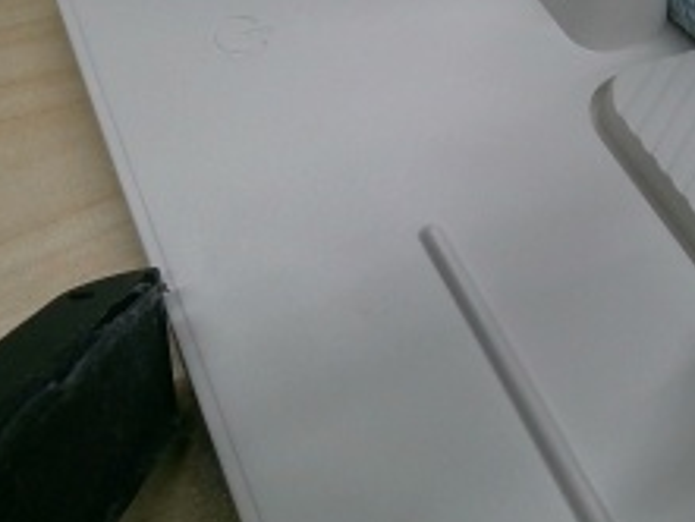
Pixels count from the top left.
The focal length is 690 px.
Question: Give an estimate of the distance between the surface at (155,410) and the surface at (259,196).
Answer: The distance is about 3.7 cm.

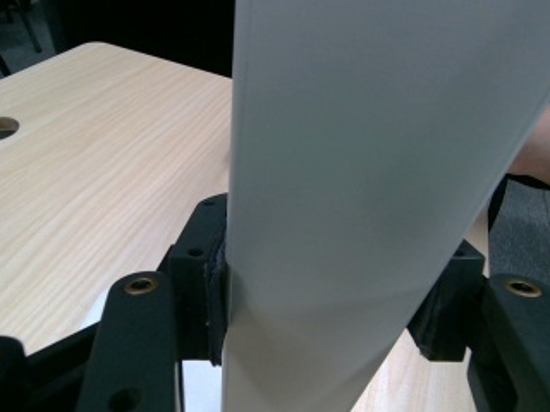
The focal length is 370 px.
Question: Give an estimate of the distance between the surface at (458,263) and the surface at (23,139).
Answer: The distance is about 44.6 cm.

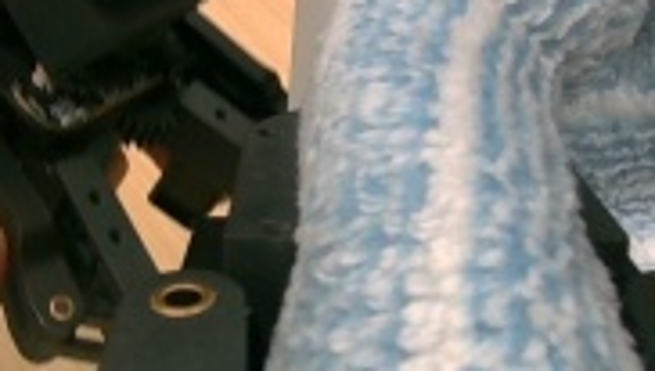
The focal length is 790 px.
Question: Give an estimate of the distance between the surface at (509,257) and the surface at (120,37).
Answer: The distance is about 10.7 cm.

